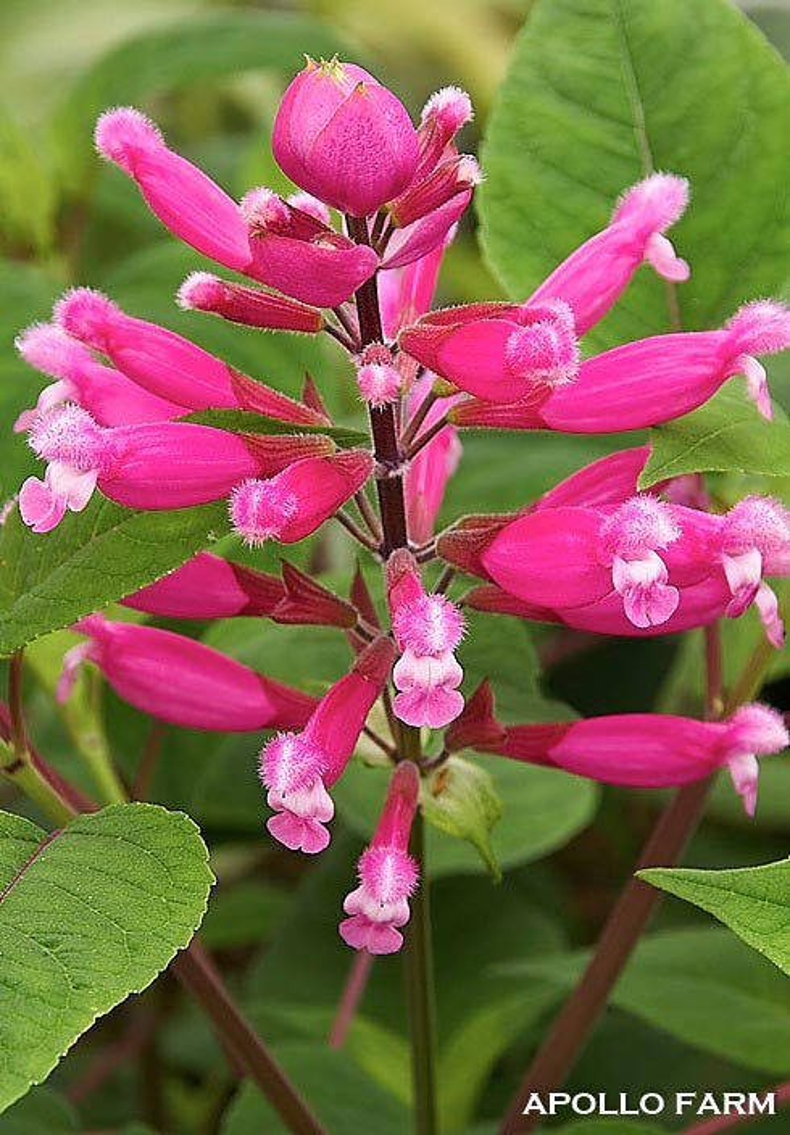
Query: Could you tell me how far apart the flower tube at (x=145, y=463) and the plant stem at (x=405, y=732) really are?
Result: 4.6 cm
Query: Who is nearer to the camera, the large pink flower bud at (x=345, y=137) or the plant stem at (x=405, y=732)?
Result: the large pink flower bud
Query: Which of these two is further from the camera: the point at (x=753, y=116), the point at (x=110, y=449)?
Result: the point at (x=753, y=116)
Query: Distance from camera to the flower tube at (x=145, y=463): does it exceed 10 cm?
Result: yes
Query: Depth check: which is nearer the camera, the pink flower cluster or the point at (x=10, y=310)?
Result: the pink flower cluster
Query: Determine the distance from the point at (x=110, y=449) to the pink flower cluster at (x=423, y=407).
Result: 4.0 cm
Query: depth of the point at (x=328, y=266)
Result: 23.7 cm
